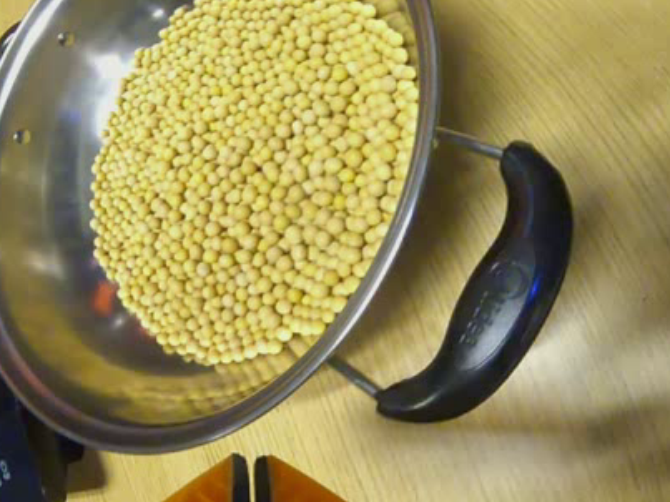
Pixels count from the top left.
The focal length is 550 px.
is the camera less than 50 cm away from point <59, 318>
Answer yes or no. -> yes
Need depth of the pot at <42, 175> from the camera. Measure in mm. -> It's 258 mm away.
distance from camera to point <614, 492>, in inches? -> About 5.5 in from the camera.
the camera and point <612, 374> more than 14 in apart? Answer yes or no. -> no
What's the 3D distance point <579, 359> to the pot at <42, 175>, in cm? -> Approximately 27.5 cm.
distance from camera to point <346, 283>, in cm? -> The camera is 17.9 cm from point <346, 283>.
